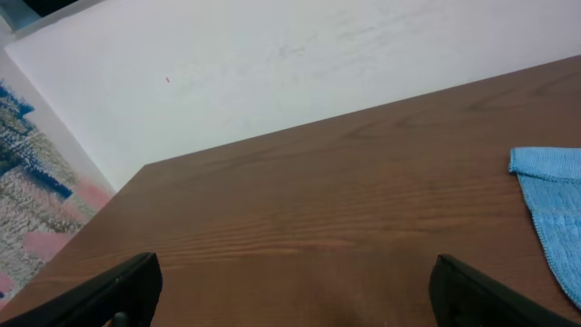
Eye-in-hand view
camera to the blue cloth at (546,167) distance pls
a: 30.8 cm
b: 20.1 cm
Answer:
a: 30.8 cm
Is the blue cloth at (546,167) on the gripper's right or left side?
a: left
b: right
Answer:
b: right
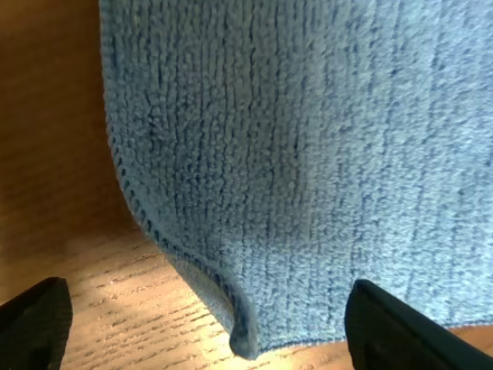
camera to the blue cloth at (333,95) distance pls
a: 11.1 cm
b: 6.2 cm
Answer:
a: 11.1 cm
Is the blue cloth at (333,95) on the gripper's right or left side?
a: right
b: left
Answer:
a: right
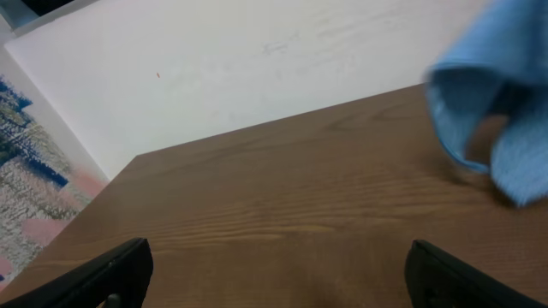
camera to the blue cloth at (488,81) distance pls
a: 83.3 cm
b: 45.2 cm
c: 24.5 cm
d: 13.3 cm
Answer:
c: 24.5 cm
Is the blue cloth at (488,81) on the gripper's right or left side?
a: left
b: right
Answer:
b: right
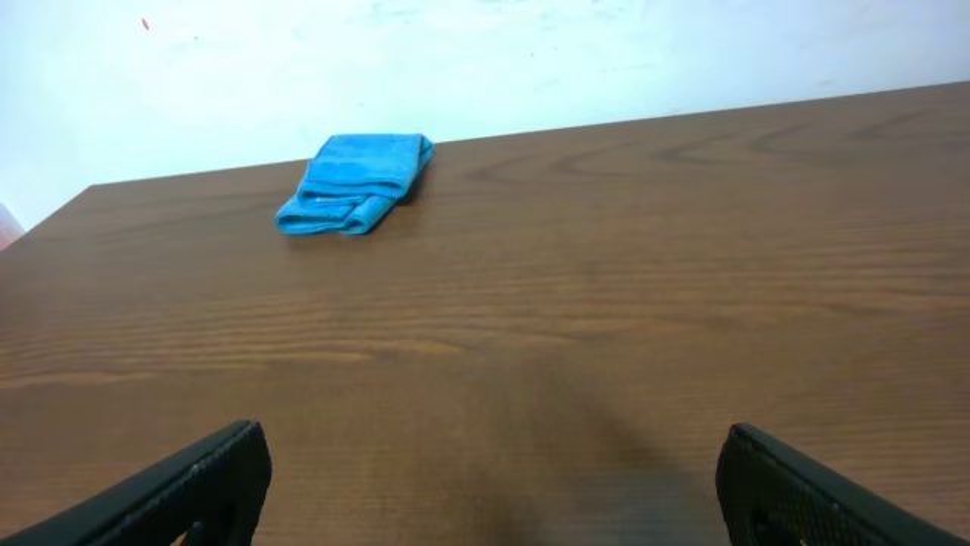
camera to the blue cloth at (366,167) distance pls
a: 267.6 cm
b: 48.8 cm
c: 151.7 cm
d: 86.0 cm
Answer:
b: 48.8 cm
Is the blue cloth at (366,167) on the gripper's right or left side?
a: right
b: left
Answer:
b: left
